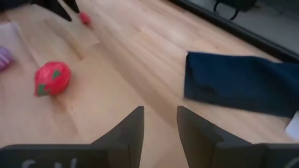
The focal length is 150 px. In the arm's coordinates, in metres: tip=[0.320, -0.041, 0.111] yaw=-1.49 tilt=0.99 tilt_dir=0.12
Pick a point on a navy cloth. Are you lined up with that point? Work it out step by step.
Navy cloth: at (243, 88)
Where the gripper would land, going straight down: (160, 151)
Error right in the image ≈ 0.146 m
Error up in the image ≈ 0.099 m
Image right, in the arm's axes = (cos(yaw), sin(yaw)) = (cos(-1.49), sin(-1.49)) = (0.081, -0.997)
Image up, in the arm's axes = (-sin(yaw), cos(yaw)) = (0.997, 0.081)
Move = error right · image right + error up · image up = 0.146 · (0.081, -0.997) + 0.099 · (0.997, 0.081) = (0.111, -0.138) m
Goal = tip + move = (0.320, -0.041) + (0.111, -0.138) = (0.431, -0.179) m
Length of the move = √(0.111² + (-0.138)²) = 0.177 m
Lined up (within 0.02 m)? 0.177 ≥ 0.02, so no
